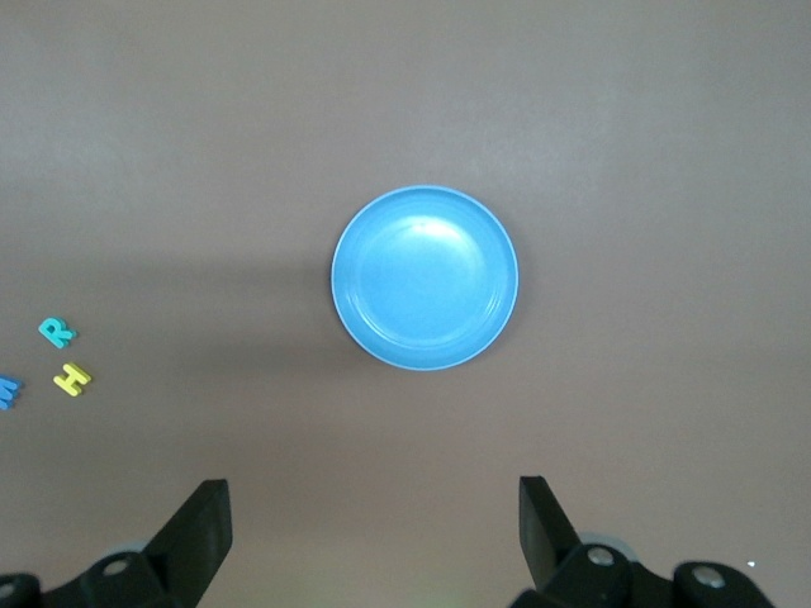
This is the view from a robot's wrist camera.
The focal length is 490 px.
end effector to the blue plate at 423,262 axial:
37.8 centimetres
the blue plate at 423,262 vert. offset from the tool axis, wrist cam:
6.3 centimetres up
hand lateral shift for the blue plate at 423,262:
3.1 centimetres to the right
